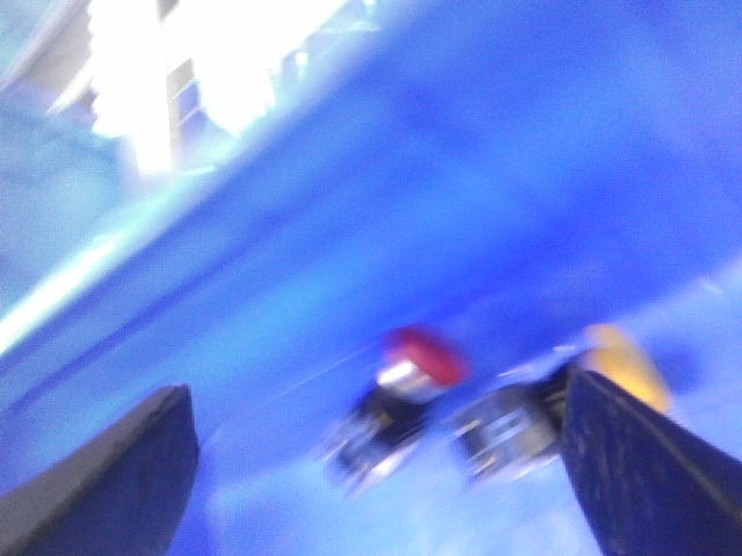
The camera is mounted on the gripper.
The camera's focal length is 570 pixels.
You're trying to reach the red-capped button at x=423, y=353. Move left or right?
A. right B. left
A. right

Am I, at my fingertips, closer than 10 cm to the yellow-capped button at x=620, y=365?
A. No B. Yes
A. No

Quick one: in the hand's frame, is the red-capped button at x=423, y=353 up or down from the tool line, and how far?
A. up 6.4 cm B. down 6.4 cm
B. down 6.4 cm

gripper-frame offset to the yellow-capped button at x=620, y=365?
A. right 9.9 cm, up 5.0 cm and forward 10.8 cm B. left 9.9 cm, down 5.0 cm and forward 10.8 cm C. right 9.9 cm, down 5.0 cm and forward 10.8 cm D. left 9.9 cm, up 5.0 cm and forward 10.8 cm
C. right 9.9 cm, down 5.0 cm and forward 10.8 cm

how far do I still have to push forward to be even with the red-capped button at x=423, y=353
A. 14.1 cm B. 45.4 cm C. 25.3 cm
A. 14.1 cm

